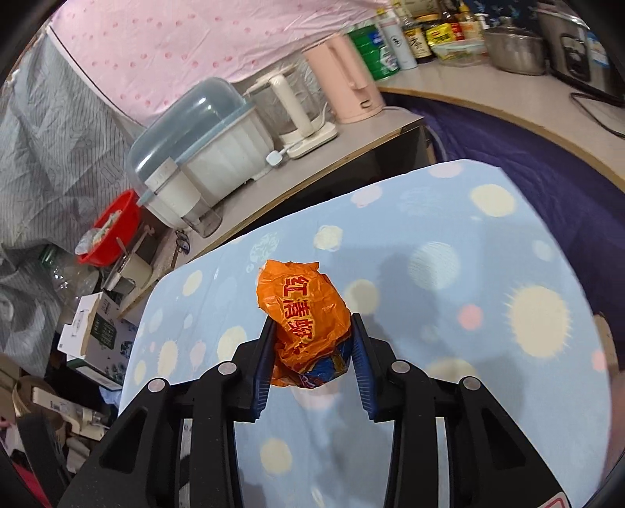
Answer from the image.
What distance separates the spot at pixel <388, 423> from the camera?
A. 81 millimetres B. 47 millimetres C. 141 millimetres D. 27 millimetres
C. 141 millimetres
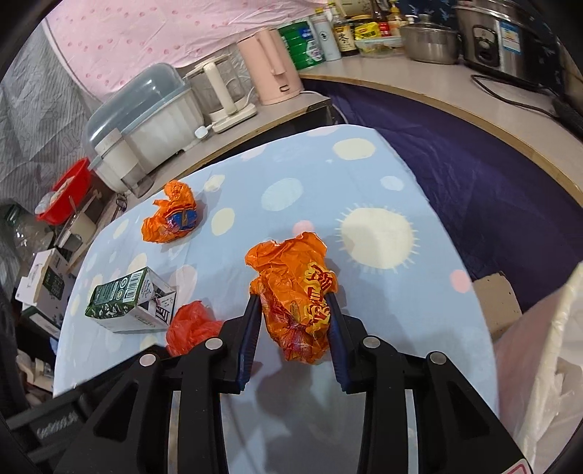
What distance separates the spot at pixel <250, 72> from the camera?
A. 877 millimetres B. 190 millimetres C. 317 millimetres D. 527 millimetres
D. 527 millimetres
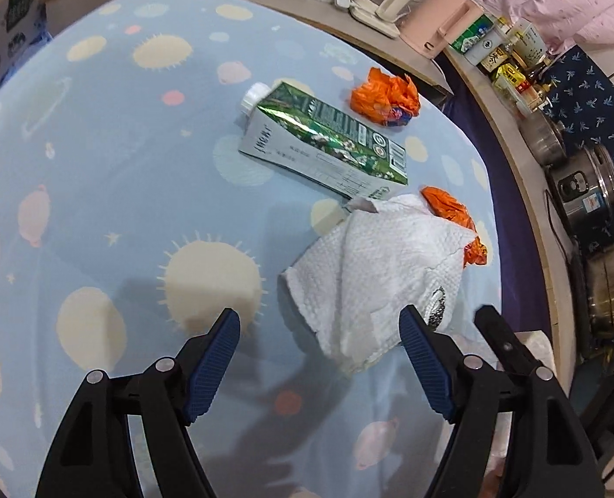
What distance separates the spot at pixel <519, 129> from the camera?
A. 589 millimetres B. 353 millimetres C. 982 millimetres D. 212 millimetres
A. 589 millimetres
